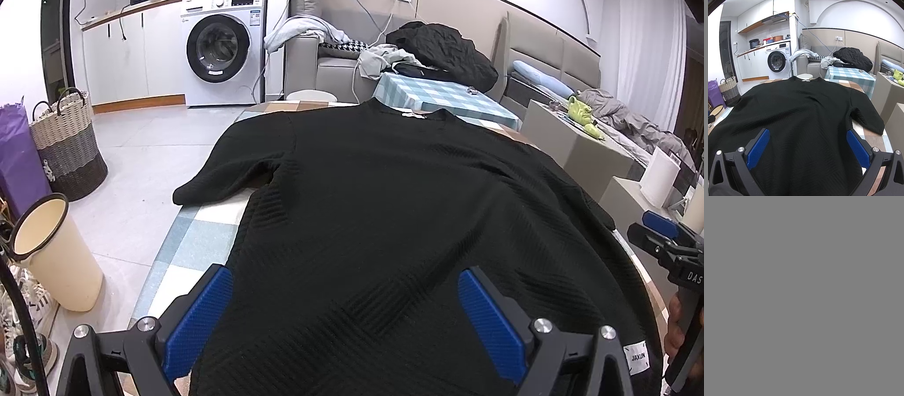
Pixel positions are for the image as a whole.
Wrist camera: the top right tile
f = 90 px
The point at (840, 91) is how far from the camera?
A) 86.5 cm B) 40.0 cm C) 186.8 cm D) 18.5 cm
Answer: B)
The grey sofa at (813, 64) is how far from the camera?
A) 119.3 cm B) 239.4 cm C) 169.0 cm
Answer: C)
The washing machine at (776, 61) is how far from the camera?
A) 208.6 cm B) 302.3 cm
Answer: A)
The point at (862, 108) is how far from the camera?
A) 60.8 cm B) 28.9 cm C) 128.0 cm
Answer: B)
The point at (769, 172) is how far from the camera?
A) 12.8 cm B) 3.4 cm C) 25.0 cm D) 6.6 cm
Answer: A)
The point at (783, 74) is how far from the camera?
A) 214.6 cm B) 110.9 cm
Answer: A)
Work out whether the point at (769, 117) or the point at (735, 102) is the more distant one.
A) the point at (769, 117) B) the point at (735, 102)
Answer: B)
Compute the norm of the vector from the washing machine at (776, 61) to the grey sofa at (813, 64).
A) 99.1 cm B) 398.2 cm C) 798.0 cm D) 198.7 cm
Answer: A)
